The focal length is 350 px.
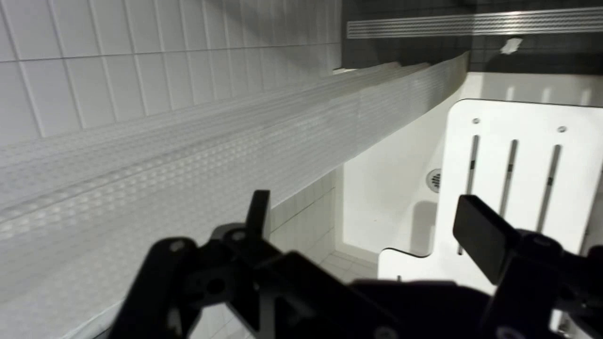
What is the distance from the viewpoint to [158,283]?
9.1 centimetres

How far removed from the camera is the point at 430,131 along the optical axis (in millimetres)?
1450

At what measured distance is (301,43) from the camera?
1.392 meters

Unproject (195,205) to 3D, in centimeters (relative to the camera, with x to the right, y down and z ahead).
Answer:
(-12.0, 3.9, 38.7)

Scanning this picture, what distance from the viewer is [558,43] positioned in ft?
3.941

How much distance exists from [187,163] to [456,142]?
2.614 ft

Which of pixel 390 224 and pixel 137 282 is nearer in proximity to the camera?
pixel 137 282

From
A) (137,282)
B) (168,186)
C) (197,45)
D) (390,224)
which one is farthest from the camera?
(390,224)

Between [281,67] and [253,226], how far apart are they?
126.0 cm

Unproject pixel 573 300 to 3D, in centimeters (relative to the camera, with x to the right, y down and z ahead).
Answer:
(9.0, 4.3, 11.5)

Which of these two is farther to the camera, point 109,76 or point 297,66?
point 297,66

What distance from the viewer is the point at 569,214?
862mm

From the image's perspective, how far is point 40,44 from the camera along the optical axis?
0.681 metres

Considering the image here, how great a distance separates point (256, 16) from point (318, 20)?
0.397 metres

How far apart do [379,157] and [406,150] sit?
0.455 feet

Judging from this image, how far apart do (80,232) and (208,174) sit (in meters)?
0.139

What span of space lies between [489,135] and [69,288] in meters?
0.935

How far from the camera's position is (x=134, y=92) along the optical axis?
0.852 meters

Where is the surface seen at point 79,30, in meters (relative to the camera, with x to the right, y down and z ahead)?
(-0.470, -0.295, 0.730)

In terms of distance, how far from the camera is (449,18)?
1.373 meters

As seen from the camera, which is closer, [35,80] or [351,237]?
[35,80]

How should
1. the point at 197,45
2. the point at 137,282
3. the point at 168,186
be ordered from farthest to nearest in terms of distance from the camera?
1. the point at 197,45
2. the point at 168,186
3. the point at 137,282

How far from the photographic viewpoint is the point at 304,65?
1.434 metres
